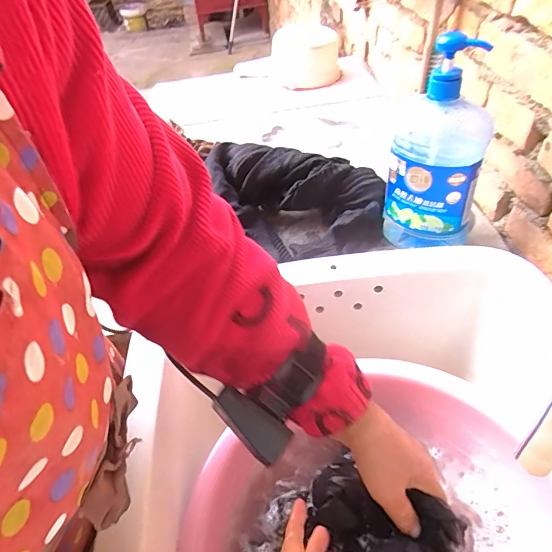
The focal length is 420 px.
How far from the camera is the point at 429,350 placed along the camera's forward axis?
50.8cm

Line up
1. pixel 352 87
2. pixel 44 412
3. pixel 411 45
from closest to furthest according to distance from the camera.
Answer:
pixel 44 412
pixel 411 45
pixel 352 87

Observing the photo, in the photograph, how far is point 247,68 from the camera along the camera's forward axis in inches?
52.68

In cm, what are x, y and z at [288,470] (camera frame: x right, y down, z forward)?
(1.3, 20.8, 45.4)

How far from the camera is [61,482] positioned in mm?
143

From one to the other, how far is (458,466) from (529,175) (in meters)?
0.370

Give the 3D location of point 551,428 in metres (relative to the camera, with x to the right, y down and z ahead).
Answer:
(0.152, 0.084, 0.235)

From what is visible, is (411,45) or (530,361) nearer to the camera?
(530,361)

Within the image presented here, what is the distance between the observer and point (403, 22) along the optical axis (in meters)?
0.942

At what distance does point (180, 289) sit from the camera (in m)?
0.306

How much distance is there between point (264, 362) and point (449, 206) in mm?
342

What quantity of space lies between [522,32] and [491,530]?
0.561 metres

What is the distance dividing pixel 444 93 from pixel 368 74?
85.1 cm

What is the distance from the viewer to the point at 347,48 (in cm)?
150.9

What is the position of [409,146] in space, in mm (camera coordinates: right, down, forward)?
(161, -156, 512)

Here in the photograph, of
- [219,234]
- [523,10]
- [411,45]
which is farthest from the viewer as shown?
[411,45]

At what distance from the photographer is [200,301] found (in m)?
0.312

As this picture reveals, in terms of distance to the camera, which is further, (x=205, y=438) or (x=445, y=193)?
(x=445, y=193)

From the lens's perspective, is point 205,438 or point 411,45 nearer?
point 205,438

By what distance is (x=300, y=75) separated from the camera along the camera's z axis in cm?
121.6

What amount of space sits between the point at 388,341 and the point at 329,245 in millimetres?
165

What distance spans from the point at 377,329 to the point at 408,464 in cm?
19.8

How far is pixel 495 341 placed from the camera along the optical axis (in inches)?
18.69
